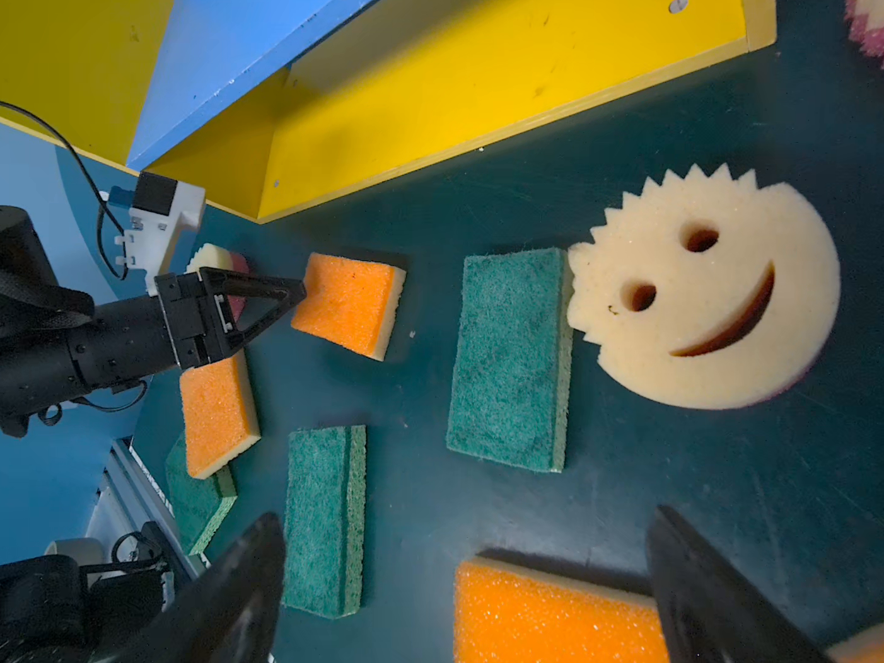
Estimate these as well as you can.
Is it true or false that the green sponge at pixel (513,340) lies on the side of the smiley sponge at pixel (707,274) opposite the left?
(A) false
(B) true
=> A
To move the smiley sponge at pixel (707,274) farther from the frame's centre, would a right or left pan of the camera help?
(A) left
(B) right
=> A
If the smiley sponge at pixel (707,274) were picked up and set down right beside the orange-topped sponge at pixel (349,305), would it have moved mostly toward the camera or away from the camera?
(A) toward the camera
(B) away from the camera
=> B
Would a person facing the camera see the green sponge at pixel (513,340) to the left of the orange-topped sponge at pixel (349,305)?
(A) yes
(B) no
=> A
